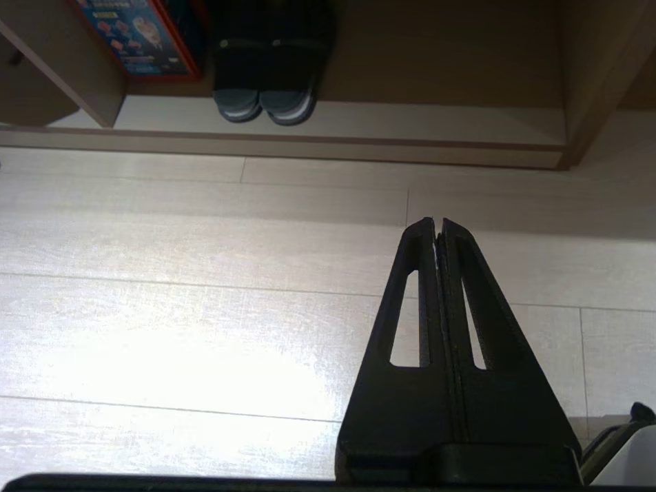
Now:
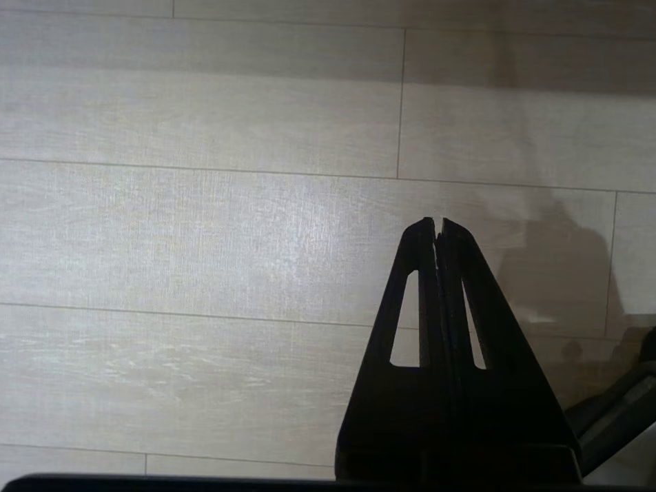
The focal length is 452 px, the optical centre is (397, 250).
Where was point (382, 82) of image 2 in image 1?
[391, 226]
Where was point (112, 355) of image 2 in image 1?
[137, 450]
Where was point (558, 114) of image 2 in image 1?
[526, 249]
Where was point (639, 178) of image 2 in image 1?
[597, 297]
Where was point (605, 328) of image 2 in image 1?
[587, 427]
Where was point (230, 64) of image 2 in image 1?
[277, 213]
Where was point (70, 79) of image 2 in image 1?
[156, 222]
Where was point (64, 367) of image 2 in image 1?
[89, 463]
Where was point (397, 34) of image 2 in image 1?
[402, 194]
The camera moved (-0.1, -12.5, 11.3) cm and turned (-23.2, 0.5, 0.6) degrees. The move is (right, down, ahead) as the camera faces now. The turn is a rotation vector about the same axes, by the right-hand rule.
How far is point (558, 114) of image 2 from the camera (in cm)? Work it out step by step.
Match in image 1: (526, 249)
Lens distortion: small
Corrected for the turn = (526, 249) rotated by (23.2, -0.5, -0.6) degrees = (532, 54)
Disparity in y = 54 − 114 = -60 px
Pixels from centre = 54 − 250 = -196 px
Depth = (focal length × move down − pixels from centre × move ahead) ÷ disparity = (452 × (-12.5) − (-196) × 11.3) ÷ (-60) = (-5650 − (-2214.8)) ÷ (-60) = -3435.2 ÷ (-60) = 57.3 cm
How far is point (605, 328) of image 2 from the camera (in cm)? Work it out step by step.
Match in image 1: (587, 427)
Lens distortion: small
Corrected for the turn = (587, 427) rotated by (23.2, -0.5, -0.6) degrees = (570, 234)
Disparity in y = 234 − 328 = -94 px
Pixels from centre = 234 − 250 = -16 px
Depth = (focal length × move down − pixels from centre × move ahead) ÷ disparity = (452 × (-12.5) − (-16) × 11.3) ÷ (-94) = (-5650 − (-180.8)) ÷ (-94) = -5469.2 ÷ (-94) = 58.2 cm
